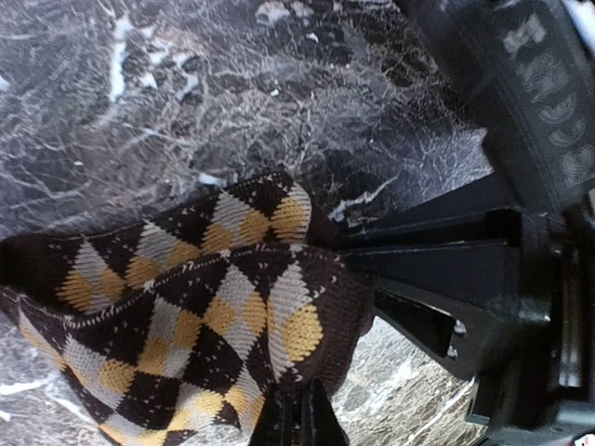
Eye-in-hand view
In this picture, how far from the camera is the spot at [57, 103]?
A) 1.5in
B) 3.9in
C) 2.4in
B) 3.9in
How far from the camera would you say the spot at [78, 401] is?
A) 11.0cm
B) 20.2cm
A) 11.0cm
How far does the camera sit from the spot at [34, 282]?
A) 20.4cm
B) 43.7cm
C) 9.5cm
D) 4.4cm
C) 9.5cm
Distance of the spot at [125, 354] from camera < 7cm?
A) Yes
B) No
B) No
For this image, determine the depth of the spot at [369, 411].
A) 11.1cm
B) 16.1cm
B) 16.1cm
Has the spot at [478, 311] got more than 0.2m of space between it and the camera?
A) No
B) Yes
A) No
